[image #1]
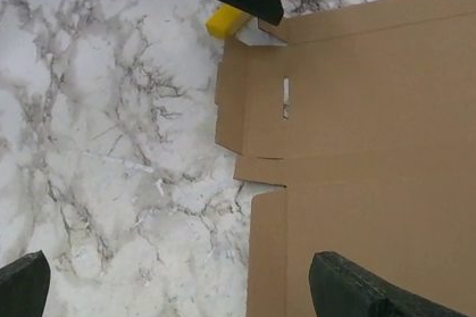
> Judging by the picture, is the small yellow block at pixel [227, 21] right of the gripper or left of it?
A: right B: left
A
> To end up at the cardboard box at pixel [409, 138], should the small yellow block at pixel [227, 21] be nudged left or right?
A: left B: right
B
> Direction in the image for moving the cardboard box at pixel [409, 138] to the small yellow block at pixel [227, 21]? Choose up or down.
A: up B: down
A
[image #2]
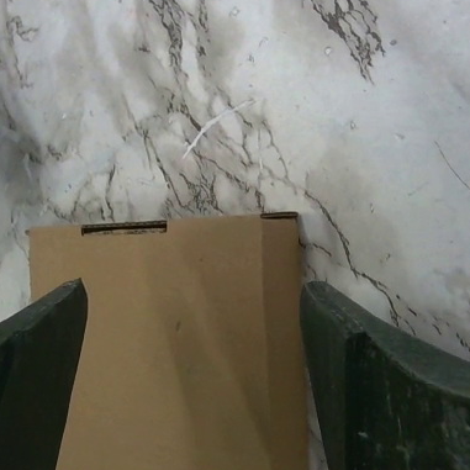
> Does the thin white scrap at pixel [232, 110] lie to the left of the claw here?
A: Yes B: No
B
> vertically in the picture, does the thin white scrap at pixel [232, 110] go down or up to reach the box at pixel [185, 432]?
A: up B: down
B
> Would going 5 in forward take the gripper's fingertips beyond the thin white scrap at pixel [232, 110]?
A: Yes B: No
A
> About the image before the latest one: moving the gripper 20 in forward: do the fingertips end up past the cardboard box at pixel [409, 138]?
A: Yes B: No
A
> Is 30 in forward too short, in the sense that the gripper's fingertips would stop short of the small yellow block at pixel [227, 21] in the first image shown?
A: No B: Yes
A
